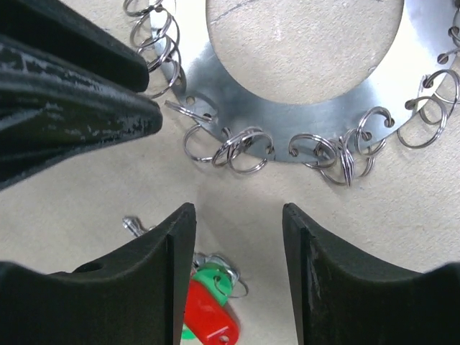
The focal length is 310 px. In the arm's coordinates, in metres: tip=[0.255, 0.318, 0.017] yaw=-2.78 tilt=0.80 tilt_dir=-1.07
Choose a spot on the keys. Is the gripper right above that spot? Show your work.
Keys: pixel (209, 308)
Where the gripper would land: (241, 206)
Offset right in the image: about -0.016 m
Offset up in the image: about -0.053 m
Image right, in the arm's axes = (cos(yaw), sin(yaw)) = (cos(-2.78), sin(-2.78)) = (-0.935, -0.354)
Image up, in the arm's axes = (-sin(yaw), cos(yaw)) = (0.354, -0.935)
Move = offset right * image right + offset up * image up = -0.016 * (-0.935, -0.354) + (-0.053) * (0.354, -0.935) = (-0.004, 0.055) m
New position = tip + move = (0.255, 0.318) + (-0.004, 0.055) = (0.251, 0.373) m
Length of the move = sqrt((-0.004)^2 + 0.055^2) = 0.055 m
Lined up (within 0.02 m)? 0.055 >= 0.02, so no
